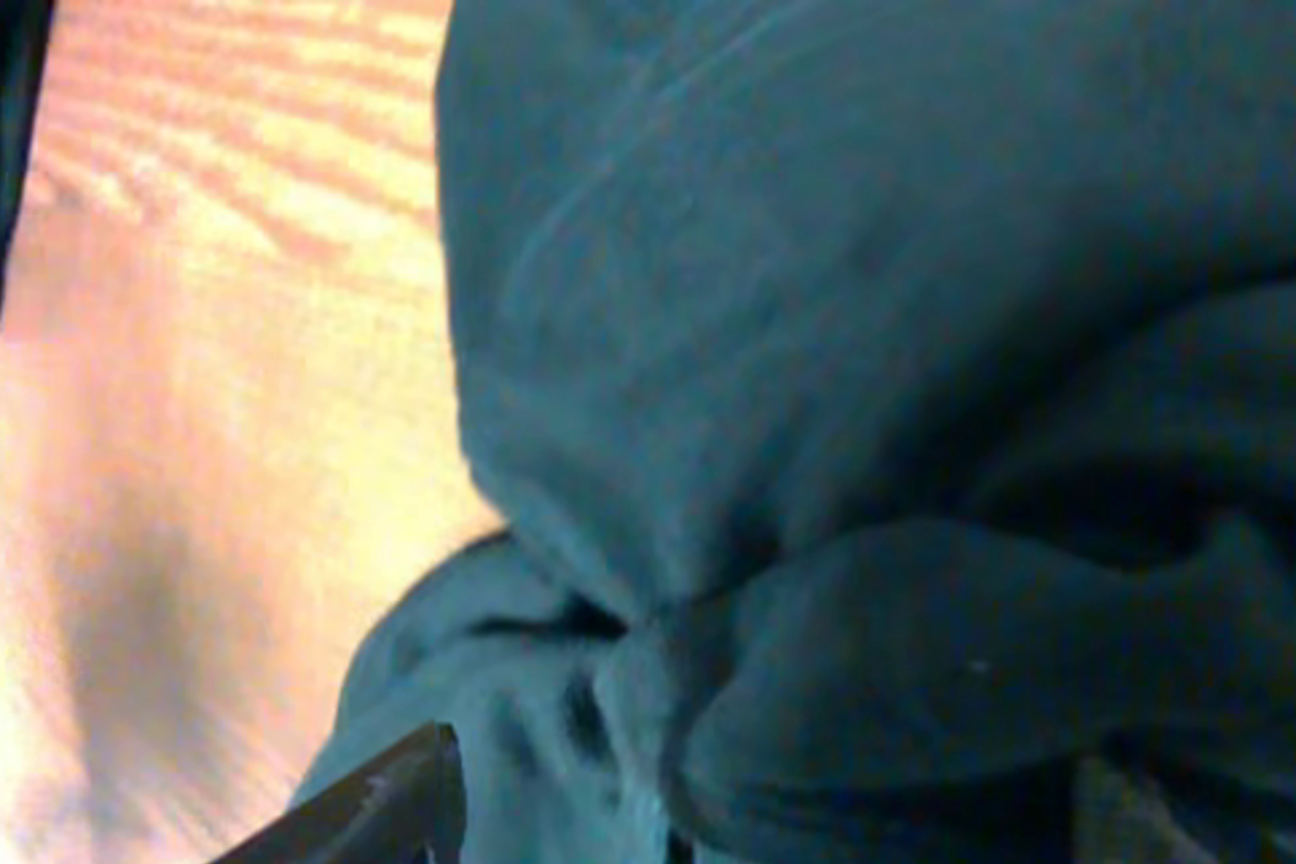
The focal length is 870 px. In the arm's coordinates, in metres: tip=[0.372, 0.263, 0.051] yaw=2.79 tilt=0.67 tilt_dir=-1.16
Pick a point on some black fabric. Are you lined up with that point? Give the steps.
Black fabric: at (1042, 334)
Going straight down, the gripper lands at: (792, 784)
Error right in the picture ≈ 0.022 m
Error up in the picture ≈ 0.055 m
Picture right, in the arm's axes = (cos(yaw), sin(yaw)) = (cos(2.79), sin(2.79)) = (-0.939, 0.344)
Picture up, in the arm's axes = (-sin(yaw), cos(yaw)) = (-0.344, -0.939)
Move = error right × picture right + error up × picture up = 0.022 × (-0.939, 0.344) + 0.055 × (-0.344, -0.939) = (-0.040, -0.044) m
Goal = tip + move = (0.372, 0.263) + (-0.040, -0.044) = (0.332, 0.219) m
Distance to move = √((-0.040)² + (-0.044)²) = 0.059 m
Lined up (within 0.02 m)? 0.059 ≥ 0.02, so no
